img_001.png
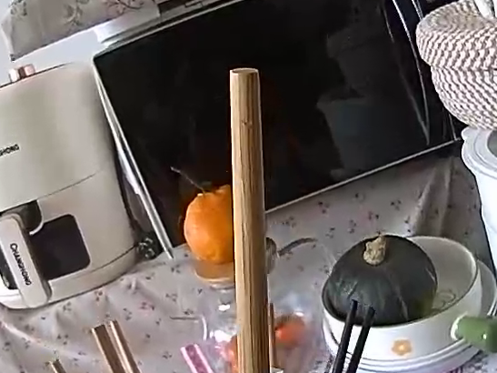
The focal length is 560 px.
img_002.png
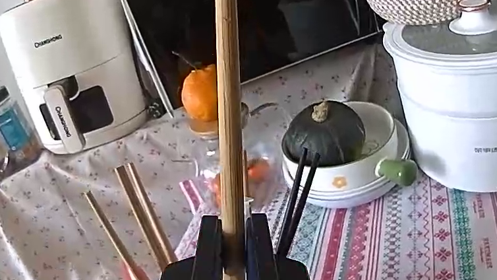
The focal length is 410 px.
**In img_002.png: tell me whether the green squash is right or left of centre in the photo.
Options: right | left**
right

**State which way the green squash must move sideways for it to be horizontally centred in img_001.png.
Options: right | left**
left

